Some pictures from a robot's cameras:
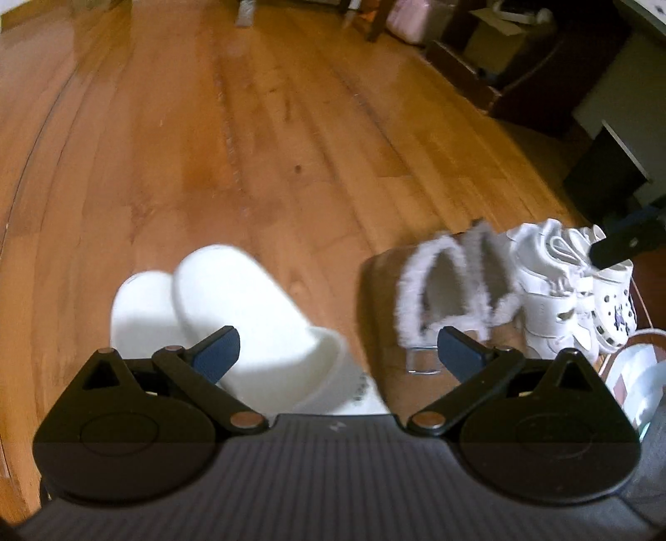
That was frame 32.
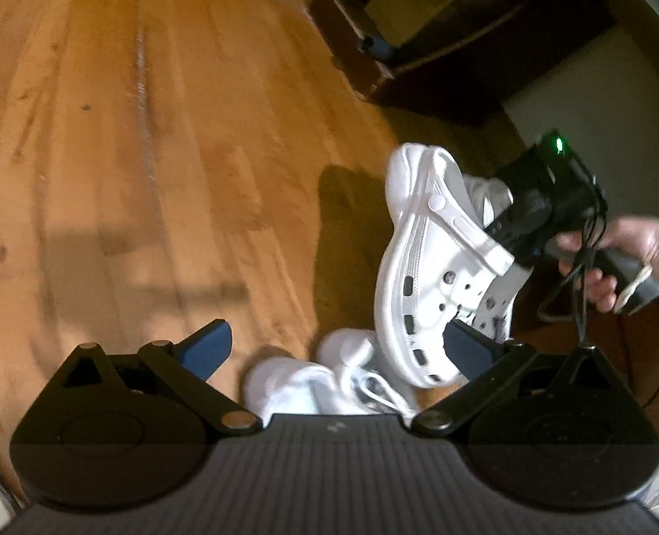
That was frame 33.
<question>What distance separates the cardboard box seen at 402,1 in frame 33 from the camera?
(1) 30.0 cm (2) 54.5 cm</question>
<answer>(2) 54.5 cm</answer>
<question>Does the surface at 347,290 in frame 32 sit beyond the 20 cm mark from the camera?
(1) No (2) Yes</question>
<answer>(2) Yes</answer>
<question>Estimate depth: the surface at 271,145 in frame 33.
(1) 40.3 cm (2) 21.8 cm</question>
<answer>(1) 40.3 cm</answer>
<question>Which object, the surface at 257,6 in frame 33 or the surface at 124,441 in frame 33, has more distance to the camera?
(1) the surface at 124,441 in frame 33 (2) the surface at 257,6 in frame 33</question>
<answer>(2) the surface at 257,6 in frame 33</answer>
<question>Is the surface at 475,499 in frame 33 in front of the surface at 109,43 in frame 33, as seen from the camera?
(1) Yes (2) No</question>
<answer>(1) Yes</answer>
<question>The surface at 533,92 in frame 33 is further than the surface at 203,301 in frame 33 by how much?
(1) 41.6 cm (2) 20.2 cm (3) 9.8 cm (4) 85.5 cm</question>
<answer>(1) 41.6 cm</answer>
